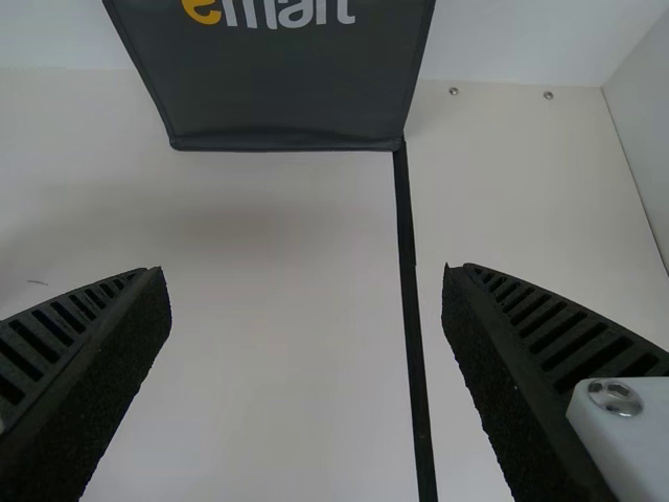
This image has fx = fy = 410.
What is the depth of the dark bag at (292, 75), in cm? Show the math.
Actual span ≈ 28.8 cm
Edge pixels: (141, 75), (416, 75)
Span in the image = 416 - 141 = 275 px
Depth = focal length * actual span / span in the image = 410 * 28.8 / 275 = 42.9 cm
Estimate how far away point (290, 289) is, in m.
0.45
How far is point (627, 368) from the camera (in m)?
0.07
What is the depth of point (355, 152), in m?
0.54
